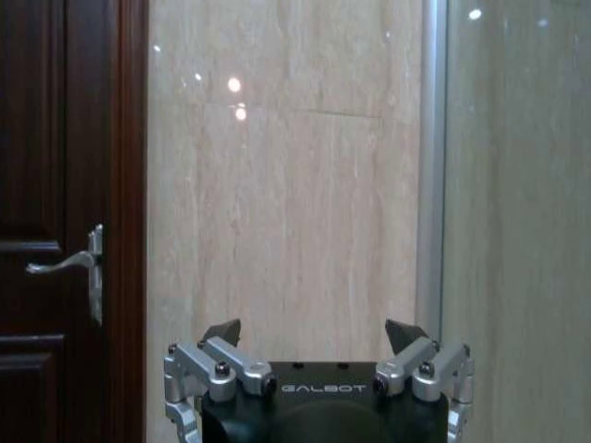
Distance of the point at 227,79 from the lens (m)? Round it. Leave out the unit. 0.52
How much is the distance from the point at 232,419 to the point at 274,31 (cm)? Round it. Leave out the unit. 52
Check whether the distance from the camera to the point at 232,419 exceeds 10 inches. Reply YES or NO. NO
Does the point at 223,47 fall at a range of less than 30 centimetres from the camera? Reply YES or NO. NO
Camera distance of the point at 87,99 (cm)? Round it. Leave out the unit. 58
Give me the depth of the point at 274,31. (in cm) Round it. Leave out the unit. 53
